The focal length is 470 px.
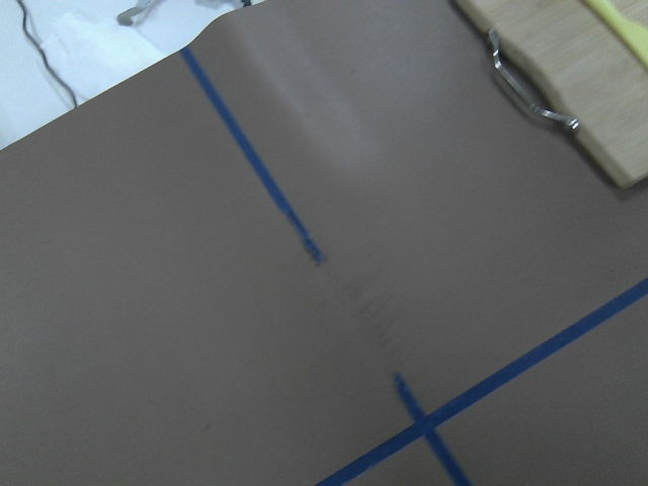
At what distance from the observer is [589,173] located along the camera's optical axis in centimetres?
38.2

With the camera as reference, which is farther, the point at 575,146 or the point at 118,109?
the point at 118,109

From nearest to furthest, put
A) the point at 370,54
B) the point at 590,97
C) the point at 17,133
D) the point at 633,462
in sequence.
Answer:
the point at 633,462 → the point at 590,97 → the point at 370,54 → the point at 17,133

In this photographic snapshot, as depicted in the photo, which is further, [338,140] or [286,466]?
[338,140]

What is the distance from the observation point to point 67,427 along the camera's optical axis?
0.36 meters

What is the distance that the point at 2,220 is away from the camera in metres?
0.42

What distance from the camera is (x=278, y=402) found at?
1.171ft

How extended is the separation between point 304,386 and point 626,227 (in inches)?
11.04

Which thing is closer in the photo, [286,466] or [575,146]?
[286,466]

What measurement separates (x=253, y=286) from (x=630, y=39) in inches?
14.65

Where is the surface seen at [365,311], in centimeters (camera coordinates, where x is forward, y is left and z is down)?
(37.0, -3.2, 5.2)

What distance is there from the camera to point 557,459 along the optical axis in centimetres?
33.1

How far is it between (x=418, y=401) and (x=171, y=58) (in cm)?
37.9

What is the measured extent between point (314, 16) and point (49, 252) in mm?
323

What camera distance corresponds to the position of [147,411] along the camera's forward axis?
1.191 ft

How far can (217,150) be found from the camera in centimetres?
41.9

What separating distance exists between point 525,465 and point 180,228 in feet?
1.06

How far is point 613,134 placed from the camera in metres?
0.37

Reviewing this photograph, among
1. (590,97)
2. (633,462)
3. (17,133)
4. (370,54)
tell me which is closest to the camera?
(633,462)

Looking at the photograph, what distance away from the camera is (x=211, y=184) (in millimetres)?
410

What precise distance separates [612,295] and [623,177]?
0.09m

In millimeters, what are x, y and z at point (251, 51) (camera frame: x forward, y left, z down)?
(443, 69, -183)

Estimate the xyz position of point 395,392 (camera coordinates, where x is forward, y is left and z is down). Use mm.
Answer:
(352, -53, 109)
